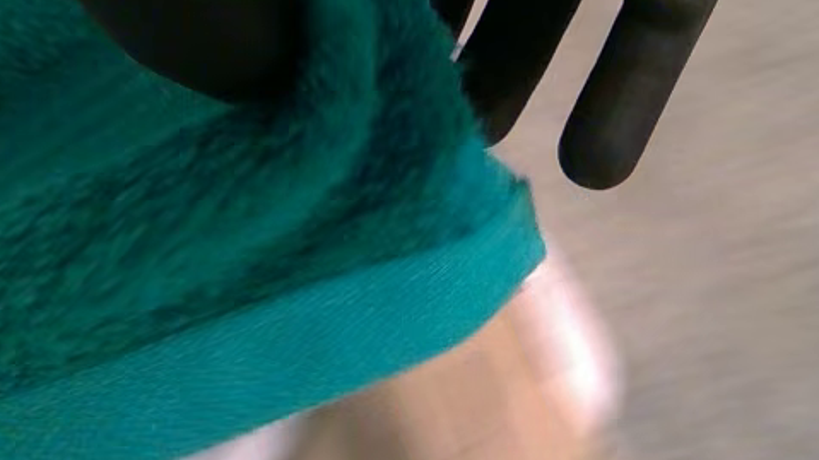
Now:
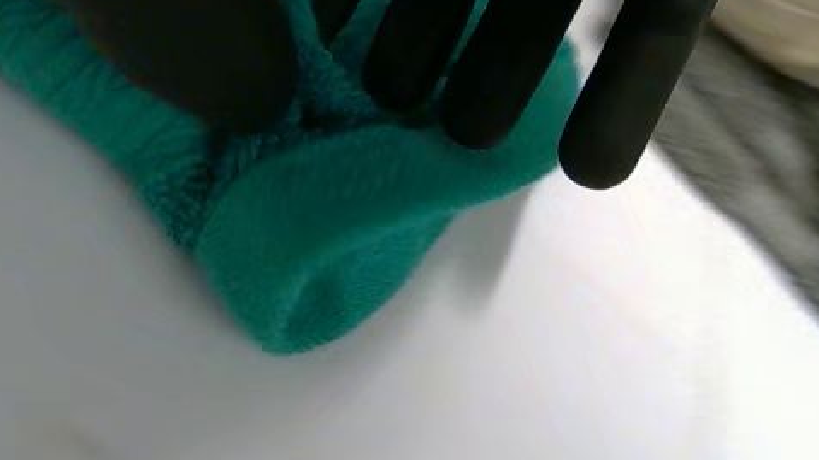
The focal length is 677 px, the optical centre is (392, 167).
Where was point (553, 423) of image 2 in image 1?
out of view
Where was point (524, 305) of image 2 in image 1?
out of view
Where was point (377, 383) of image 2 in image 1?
out of view
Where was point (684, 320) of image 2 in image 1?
out of view
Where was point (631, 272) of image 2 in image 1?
out of view
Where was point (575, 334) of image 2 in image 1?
out of view
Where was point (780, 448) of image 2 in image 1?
out of view
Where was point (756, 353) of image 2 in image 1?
out of view
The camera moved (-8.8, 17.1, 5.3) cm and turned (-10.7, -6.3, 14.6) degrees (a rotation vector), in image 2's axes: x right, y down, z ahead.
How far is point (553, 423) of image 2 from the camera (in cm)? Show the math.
Same point in image 1: out of view, so can't triangulate
Depth by eye: about 14.6 cm
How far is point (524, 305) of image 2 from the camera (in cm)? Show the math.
Same point in image 1: out of view, so can't triangulate
Depth by eye: about 16.2 cm
